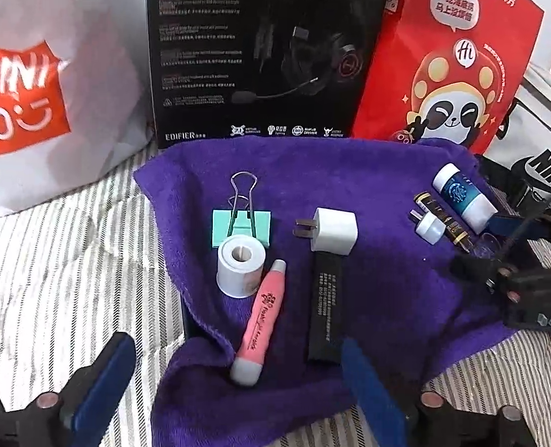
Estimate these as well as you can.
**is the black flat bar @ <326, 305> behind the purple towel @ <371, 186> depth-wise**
no

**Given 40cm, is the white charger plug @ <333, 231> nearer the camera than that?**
yes

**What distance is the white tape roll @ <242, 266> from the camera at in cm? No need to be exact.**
18

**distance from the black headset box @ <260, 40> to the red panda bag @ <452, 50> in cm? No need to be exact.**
20

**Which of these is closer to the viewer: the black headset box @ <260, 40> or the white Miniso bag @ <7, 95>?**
white Miniso bag

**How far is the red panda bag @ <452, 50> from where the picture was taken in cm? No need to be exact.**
25

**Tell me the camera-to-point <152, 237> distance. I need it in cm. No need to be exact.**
22

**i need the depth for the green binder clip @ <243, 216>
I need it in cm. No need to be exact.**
22

